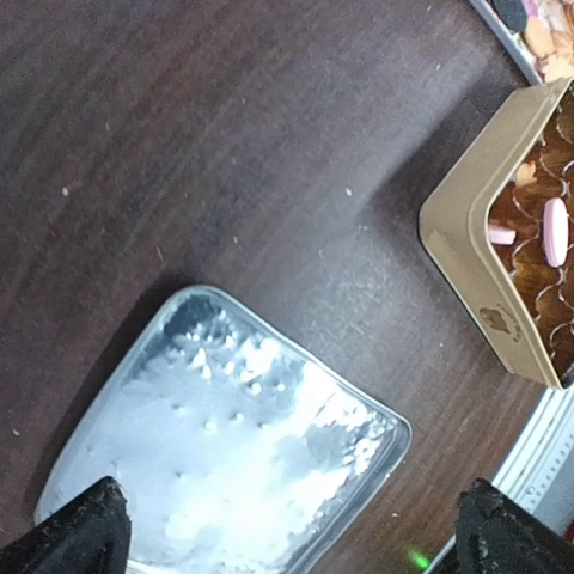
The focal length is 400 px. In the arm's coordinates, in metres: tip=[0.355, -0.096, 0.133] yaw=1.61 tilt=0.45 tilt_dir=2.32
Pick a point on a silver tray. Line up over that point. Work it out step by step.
Silver tray: at (248, 455)
Where the gripper would land: (213, 368)
Offset right in the image ≈ 0.018 m
Offset up in the image ≈ -0.057 m
Image right, in the arm's axes = (cos(yaw), sin(yaw)) = (cos(1.61), sin(1.61)) = (-0.039, 0.999)
Image up, in the arm's axes = (-sin(yaw), cos(yaw)) = (-0.999, -0.039)
Move = offset right · image right + offset up · image up = 0.018 · (-0.039, 0.999) + (-0.057) · (-0.999, -0.039) = (0.056, 0.020) m
Goal = tip + move = (0.355, -0.096) + (0.056, 0.020) = (0.411, -0.076) m
Length of the move = √(0.056² + 0.020²) = 0.059 m
Already lined up (within 0.02 m)? 0.059 ≥ 0.02, so no
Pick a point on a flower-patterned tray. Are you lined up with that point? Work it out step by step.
Flower-patterned tray: at (513, 42)
Where the gripper would land: (213, 368)
Offset right in the image ≈ 0.226 m
Offset up in the image ≈ 0.232 m
Image right, in the arm's axes = (cos(yaw), sin(yaw)) = (cos(1.61), sin(1.61)) = (-0.039, 0.999)
Image up, in the arm's axes = (-sin(yaw), cos(yaw)) = (-0.999, -0.039)
Move = offset right · image right + offset up · image up = 0.226 · (-0.039, 0.999) + 0.232 · (-0.999, -0.039) = (-0.241, 0.217) m
Goal = tip + move = (0.355, -0.096) + (-0.241, 0.217) = (0.114, 0.121) m
Length of the move = √((-0.241)² + 0.217²) = 0.324 m
Lined up (within 0.02 m)? 0.324 ≥ 0.02, so no
